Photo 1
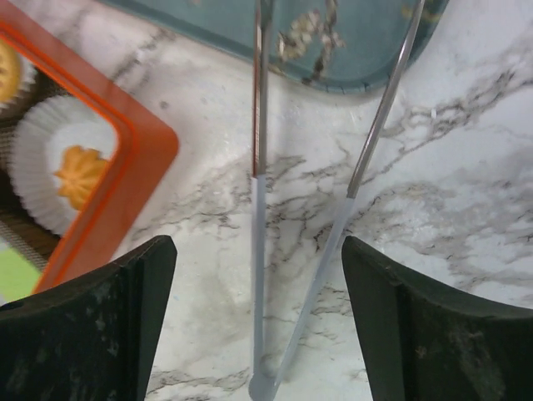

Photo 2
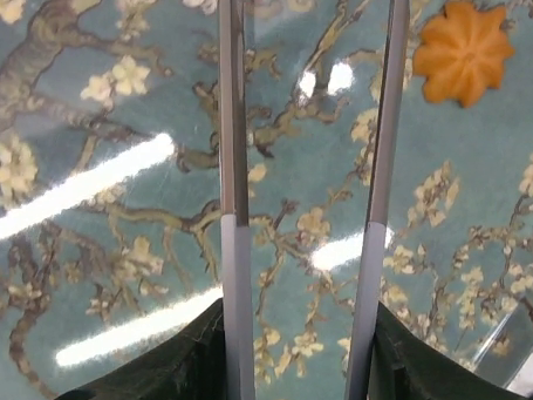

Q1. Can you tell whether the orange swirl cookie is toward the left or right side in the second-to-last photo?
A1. left

